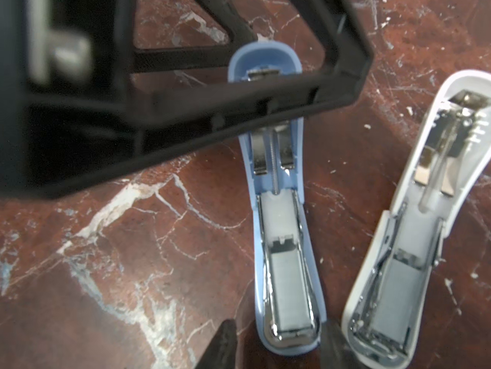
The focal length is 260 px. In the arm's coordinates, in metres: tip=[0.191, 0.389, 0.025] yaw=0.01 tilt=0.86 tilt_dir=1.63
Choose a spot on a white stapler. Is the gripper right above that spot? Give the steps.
White stapler: at (426, 231)
Spot straight below the gripper: (273, 329)
Gap right in the image ≈ 0.062 m
Gap up in the image ≈ 0.033 m
Image right, in the arm's axes = (cos(yaw), sin(yaw)) = (cos(0.01), sin(0.01)) = (1.000, 0.010)
Image up, in the arm's axes = (-sin(yaw), cos(yaw)) = (-0.010, 1.000)
Move = gap right × image right + gap up × image up = 0.062 × (1.000, 0.010) + 0.033 × (-0.010, 1.000) = (0.062, 0.034) m
Goal = tip + move = (0.191, 0.389) + (0.062, 0.034) = (0.253, 0.423) m
Distance to move = √(0.062² + 0.034²) = 0.071 m
Lined up (within 0.02 m)? 0.071 ≥ 0.02, so no
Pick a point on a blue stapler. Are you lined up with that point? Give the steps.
Blue stapler: at (281, 231)
Spot straight below the gripper: (273, 329)
Gap right in the image ≈ 0.004 m
Gap up in the image ≈ 0.035 m
Image right, in the arm's axes = (cos(yaw), sin(yaw)) = (cos(0.01), sin(0.01)) = (1.000, 0.010)
Image up, in the arm's axes = (-sin(yaw), cos(yaw)) = (-0.010, 1.000)
Move = gap right × image right + gap up × image up = 0.004 × (1.000, 0.010) + 0.035 × (-0.010, 1.000) = (0.004, 0.035) m
Goal = tip + move = (0.191, 0.389) + (0.004, 0.035) = (0.195, 0.424) m
Distance to move = √(0.004² + 0.035²) = 0.035 m
Lined up (within 0.02 m)? 0.035 ≥ 0.02, so no
